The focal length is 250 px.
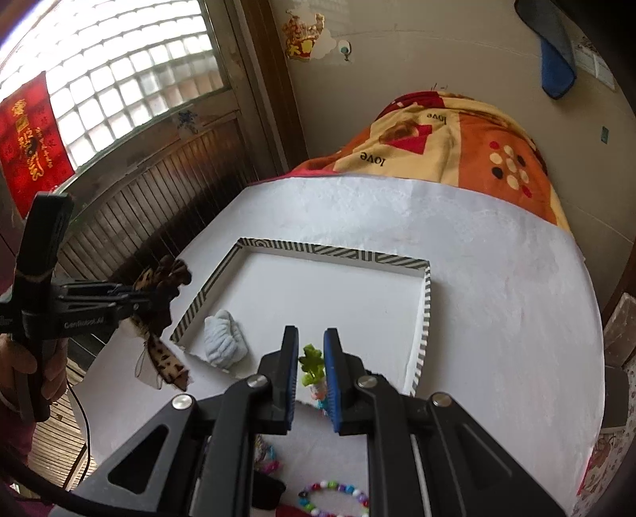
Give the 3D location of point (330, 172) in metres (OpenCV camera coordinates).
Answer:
(0.049, -0.207, 0.480)

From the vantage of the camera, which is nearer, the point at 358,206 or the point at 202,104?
the point at 358,206

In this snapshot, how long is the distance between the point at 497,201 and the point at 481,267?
135 mm

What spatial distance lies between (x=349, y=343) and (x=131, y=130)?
619 mm

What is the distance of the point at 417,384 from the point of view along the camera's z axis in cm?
21.0

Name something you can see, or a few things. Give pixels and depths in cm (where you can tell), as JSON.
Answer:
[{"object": "bead chain", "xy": [312, 364]}, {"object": "bench", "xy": [497, 298], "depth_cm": 28.0}]

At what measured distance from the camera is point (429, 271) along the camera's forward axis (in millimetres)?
303

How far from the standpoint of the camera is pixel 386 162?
448mm

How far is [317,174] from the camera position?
49.2cm

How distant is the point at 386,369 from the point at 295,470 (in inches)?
6.31

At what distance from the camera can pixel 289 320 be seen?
0.338 m

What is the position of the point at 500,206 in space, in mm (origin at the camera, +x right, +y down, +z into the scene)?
(338, -115, 316)

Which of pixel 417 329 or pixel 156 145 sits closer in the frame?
pixel 417 329

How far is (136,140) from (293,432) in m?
0.626

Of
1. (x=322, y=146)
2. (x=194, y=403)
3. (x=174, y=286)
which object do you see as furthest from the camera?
(x=322, y=146)

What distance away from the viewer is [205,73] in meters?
0.456

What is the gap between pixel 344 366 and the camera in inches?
3.22

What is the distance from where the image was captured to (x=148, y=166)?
44.5 centimetres
